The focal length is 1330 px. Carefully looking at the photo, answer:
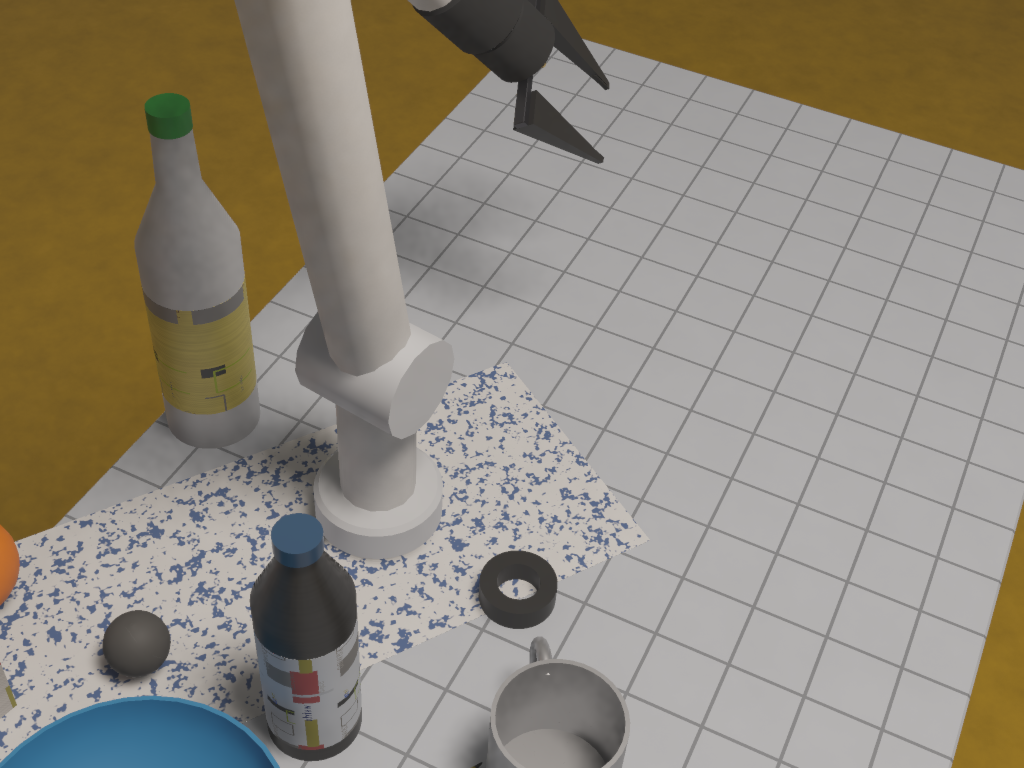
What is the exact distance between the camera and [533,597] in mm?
965

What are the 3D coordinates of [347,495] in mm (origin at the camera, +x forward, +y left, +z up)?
(996, 124, -84)

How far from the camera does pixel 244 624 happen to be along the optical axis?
37.69 inches

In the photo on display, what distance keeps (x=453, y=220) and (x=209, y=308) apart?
0.383m

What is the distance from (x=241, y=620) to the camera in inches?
37.78

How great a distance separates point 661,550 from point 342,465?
25.5 centimetres

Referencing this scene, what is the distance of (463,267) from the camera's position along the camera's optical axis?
125.2cm

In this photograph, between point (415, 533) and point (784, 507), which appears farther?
point (784, 507)

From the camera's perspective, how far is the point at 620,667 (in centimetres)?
94.9

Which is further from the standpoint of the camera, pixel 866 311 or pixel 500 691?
pixel 866 311

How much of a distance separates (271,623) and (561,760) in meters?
0.233

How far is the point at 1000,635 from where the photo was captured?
5.816ft

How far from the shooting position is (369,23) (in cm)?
279.3

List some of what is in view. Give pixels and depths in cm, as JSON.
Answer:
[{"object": "mug", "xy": [557, 716], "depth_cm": 89.5}]

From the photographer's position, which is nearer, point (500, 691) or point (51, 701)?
point (500, 691)

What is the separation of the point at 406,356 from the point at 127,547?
288mm

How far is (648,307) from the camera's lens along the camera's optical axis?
1226 mm

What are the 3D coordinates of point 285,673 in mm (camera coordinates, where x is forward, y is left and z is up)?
(811, 139, -177)
